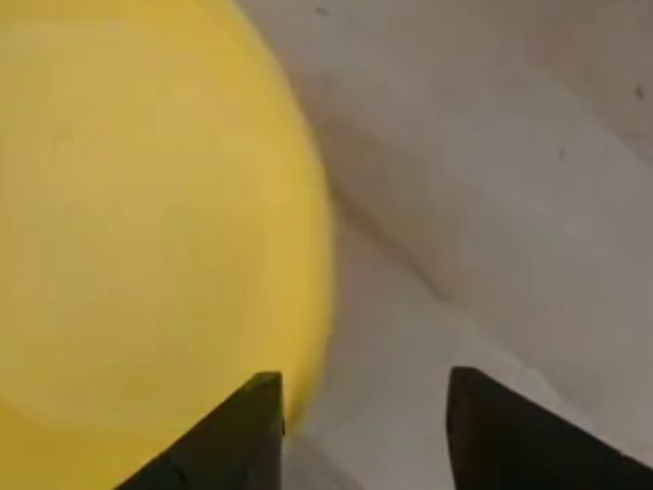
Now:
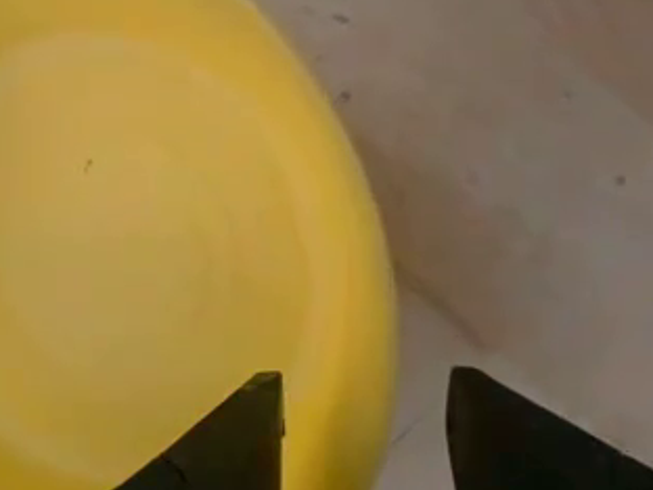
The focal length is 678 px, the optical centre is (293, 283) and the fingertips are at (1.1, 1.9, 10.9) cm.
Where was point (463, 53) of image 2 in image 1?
[427, 43]
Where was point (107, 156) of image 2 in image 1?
[84, 133]
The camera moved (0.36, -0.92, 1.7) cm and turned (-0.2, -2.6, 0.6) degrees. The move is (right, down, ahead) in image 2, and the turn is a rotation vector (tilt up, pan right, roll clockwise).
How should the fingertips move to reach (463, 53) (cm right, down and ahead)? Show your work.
In image 1: (427, 43)
Lens distortion: small
Corrected for the turn = (427, 43) rotated by (0.2, 2.6, -0.6) degrees = (457, 36)
Shift in y = 36 − 53 = -17 px
Pixels from centre = 36 − 283 = -247 px
Depth = (focal length × move down − pixels from centre × move ahead) ÷ shift = (678 × (-0.92) − (-247) × 1.7) ÷ (-17) = (-623.76 − (-419.9)) ÷ (-17) = -203.86 ÷ (-17) = 12.0 cm
Right of the camera = (x − centre x) × depth ÷ focal length = (463 − 293) × 12.0 ÷ 678 = 3.0 cm
Down from the camera = (y − centre y) × depth ÷ focal length = (53 − 283) × 12.0 ÷ 678 = -4.1 cm
Offset = (right, down, depth) − fingertips = (3.0, -4.1, 12.0) − (1.1, 1.9, 10.9) = (1.9, -6.0, 1.1) cm
If I closed now, would that point be between the fingertips? no
